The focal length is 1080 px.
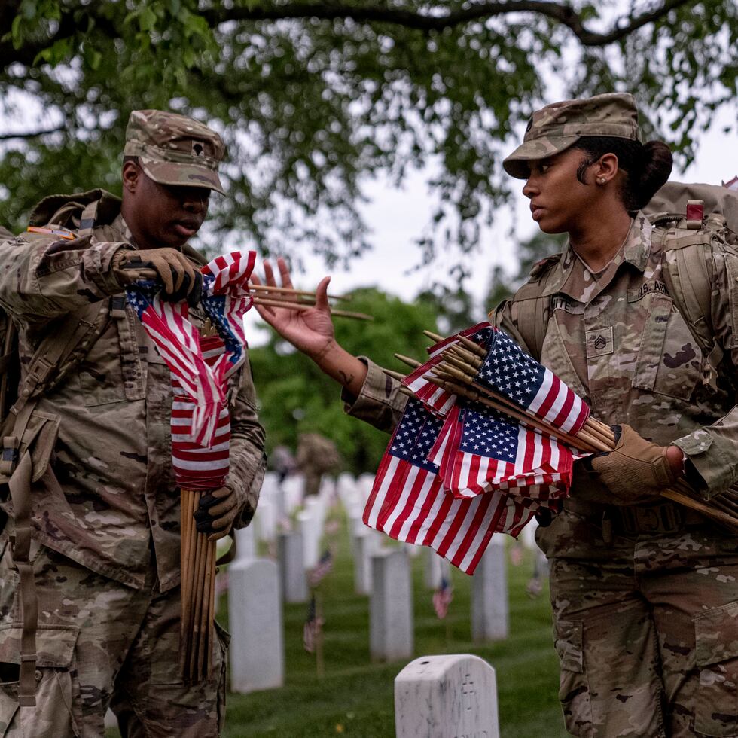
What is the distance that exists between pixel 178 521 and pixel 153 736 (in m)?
0.72

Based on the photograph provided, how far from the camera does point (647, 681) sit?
3553 mm

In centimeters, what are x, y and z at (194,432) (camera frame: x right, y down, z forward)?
(-55, 20, 342)

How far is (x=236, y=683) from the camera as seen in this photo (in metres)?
7.84

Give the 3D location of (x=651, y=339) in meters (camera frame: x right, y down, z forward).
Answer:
(0.93, -0.10, 3.54)

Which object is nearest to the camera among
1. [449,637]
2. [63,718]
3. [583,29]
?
[63,718]

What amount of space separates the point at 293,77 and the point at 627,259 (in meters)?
6.92

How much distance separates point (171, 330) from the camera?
11.2 ft

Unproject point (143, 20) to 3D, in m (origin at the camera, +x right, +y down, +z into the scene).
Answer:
(-1.20, -1.85, 5.75)

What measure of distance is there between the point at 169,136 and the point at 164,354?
32.9 inches

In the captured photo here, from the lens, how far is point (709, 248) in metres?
3.56

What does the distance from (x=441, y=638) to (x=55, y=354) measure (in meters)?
7.28

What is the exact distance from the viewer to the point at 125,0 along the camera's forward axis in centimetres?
722

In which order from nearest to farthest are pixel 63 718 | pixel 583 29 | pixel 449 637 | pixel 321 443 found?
pixel 63 718 → pixel 583 29 → pixel 449 637 → pixel 321 443

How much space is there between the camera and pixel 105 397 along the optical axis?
359 centimetres

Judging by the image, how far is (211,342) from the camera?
3678 mm

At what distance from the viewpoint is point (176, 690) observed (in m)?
3.61

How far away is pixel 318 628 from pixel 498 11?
4689 millimetres

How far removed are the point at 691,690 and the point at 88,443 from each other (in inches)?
82.6

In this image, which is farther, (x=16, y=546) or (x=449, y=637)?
(x=449, y=637)

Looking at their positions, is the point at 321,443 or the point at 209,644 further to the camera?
the point at 321,443

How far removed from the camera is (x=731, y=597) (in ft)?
11.3

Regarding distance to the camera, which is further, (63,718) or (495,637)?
(495,637)
